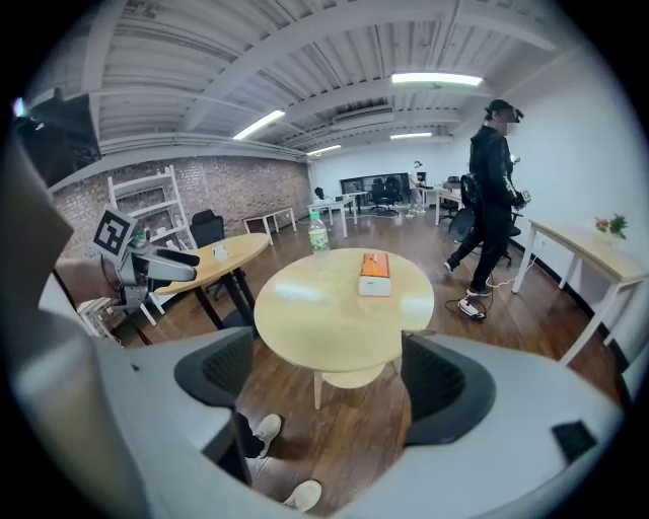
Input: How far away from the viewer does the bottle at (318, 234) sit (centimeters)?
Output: ~50.0 cm
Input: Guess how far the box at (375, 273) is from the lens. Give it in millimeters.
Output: ~405 mm
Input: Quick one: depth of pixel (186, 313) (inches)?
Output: ~60.7 in
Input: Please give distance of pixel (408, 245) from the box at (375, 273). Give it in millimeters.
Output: ~2376 mm
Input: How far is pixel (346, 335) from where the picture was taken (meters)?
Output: ~0.329 m
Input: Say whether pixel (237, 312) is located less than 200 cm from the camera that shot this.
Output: yes
